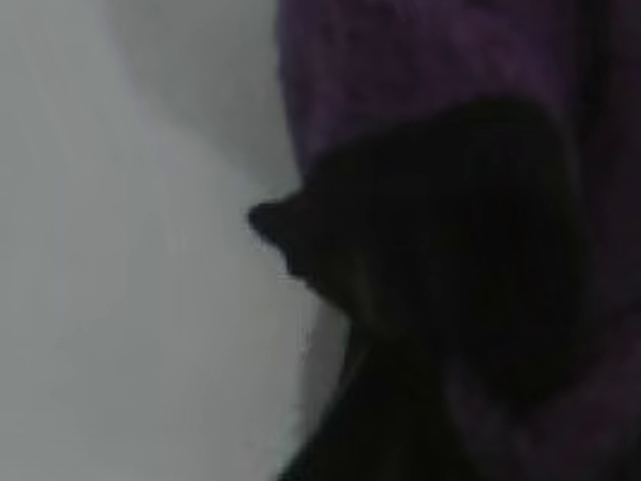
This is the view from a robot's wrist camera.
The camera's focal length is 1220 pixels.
How far into the scene is the surface at 173,84, counting from the camera? A rough figure will do. Tell me briefly.
14 centimetres from the camera.

Could you work out the distance between the surface at 39,422 and the surface at 637,15? A rough figure will do. Tell me briefly.
Roughly 9 centimetres in a straight line.

If I'm looking through this camera, how far away is the surface at 637,15? A rough figure will do. Answer in a sentence.
I'd say 11 centimetres.

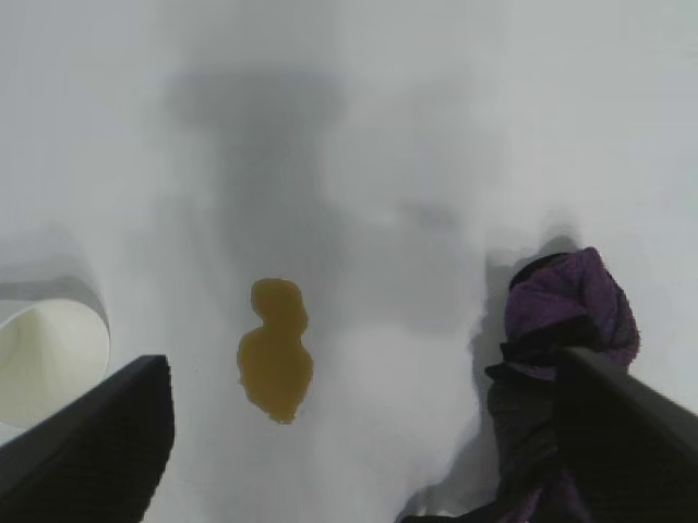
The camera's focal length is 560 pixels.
How far into the scene is the surface at 216,101, counting from the camera? A rough figure will do. Tell me briefly.
31 centimetres from the camera.

Could you work out the distance between the surface at 216,101 and the surface at 311,288? A rough figure will do. Tell me briefly.
Roughly 12 centimetres in a straight line.

If I'm looking through this camera, how far away is the surface at 562,496? A rough figure will do. Answer in a sentence.
I'd say 21 centimetres.

